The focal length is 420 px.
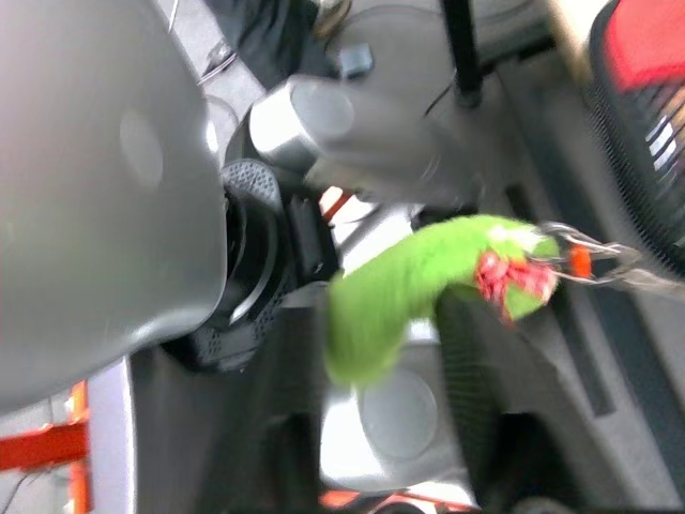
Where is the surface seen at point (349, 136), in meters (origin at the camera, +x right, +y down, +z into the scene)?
(0.010, -0.098, 0.346)

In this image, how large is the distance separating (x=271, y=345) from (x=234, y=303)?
0.525 ft

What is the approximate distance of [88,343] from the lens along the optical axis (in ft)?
0.402

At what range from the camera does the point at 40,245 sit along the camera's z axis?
4.08 inches

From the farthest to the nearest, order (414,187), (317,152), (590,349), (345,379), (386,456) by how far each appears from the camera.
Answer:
(590,349), (414,187), (317,152), (386,456), (345,379)

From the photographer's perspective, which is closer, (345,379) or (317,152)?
(345,379)

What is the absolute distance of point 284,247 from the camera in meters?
0.247

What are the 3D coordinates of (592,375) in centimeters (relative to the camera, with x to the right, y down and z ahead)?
(43.2, 20.1, 71.0)

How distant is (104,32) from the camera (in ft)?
0.402

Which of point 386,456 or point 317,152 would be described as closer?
point 386,456

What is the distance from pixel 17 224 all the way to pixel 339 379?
0.276 ft

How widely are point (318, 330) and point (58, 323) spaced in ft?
0.252

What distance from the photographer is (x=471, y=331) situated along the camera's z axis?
0.245 ft

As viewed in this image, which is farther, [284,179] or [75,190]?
[284,179]

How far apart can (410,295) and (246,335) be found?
0.167 metres

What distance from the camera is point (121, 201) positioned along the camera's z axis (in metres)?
0.125

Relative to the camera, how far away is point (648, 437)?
0.665 m

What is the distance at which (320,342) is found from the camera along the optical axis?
80 millimetres

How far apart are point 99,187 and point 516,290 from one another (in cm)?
11.3

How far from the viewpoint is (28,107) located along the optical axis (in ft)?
0.336

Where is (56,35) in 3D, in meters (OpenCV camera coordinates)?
(-0.074, -0.058, 0.110)

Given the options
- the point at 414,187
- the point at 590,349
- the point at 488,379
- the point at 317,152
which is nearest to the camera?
the point at 488,379

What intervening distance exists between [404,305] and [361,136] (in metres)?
0.285
